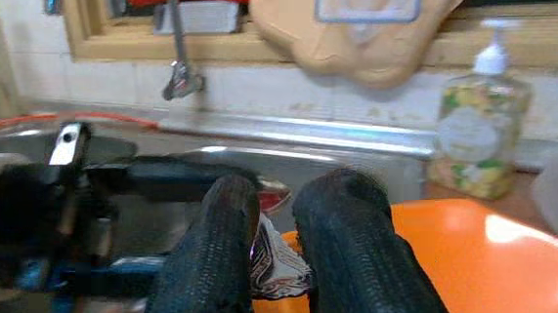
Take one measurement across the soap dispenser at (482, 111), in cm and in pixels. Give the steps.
Actual size ≈ 18.0 cm
Edge pixels: (465, 192), (503, 20)
Size in the image = √((503 − 465)² + (192 − 20)²) = 176 px
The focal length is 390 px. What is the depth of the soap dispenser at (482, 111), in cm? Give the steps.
Depth = focal length × actual size / size in the image = 390 × 18.0 / 176 = 39.9 cm
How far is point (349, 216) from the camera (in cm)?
7.2
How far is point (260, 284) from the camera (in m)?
0.088
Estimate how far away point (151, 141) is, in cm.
65.0
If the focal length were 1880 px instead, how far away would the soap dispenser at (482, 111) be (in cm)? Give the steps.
Depth = focal length × actual size / size in the image = 1880 × 18.0 / 176 = 192.3 cm
